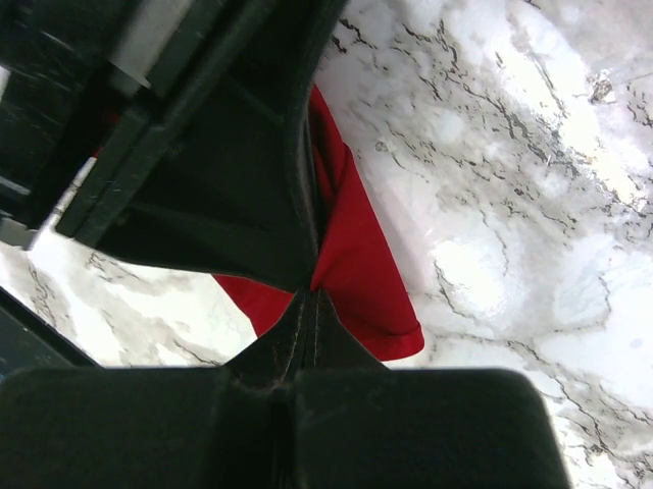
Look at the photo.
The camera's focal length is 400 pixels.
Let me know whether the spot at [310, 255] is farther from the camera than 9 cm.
yep
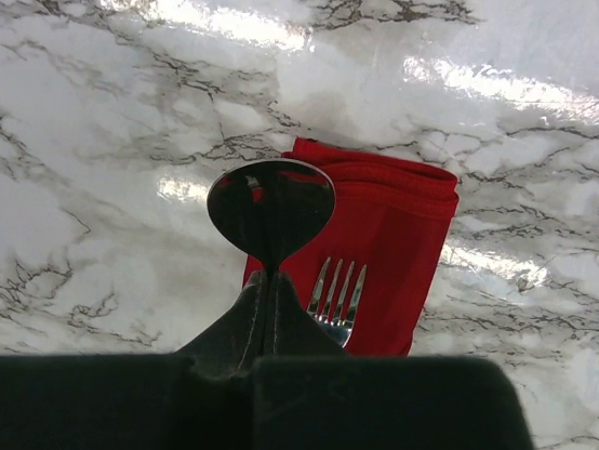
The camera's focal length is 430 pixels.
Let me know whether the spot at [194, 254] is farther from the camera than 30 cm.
nope
